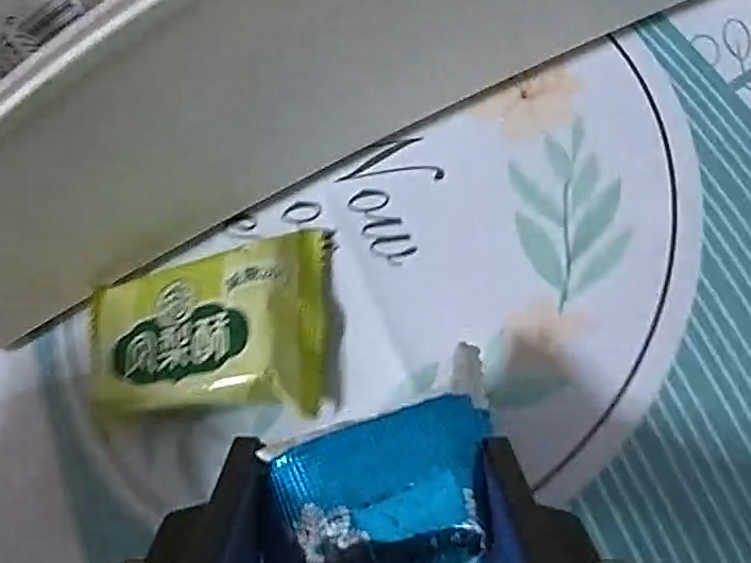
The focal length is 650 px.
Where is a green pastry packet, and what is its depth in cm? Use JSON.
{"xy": [228, 327], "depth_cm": 16.7}
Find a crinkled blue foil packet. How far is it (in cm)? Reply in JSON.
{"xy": [370, 515], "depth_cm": 10.3}
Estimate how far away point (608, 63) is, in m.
0.170
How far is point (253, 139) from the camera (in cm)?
16.7
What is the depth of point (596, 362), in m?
0.147
